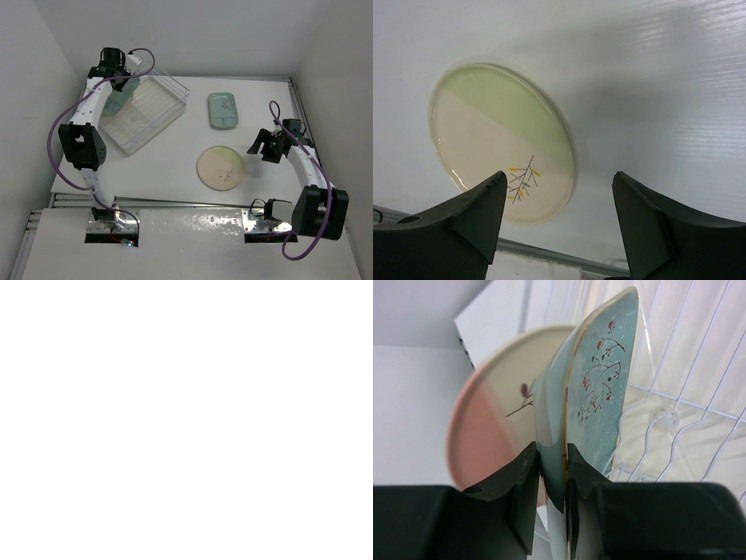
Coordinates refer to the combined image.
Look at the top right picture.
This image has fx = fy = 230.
[request] distance camera pixel column 682, row 80
Roughly is fine.
[reply] Approximately 17 centimetres.
[request] Is pixel column 629, row 84 located more distant from the camera compared to the round plate seen at column 498, row 137? Return a boolean.
[reply] False
[request] Depth reading at pixel column 428, row 73? Roughly is fine.
[reply] The depth is 28 centimetres.
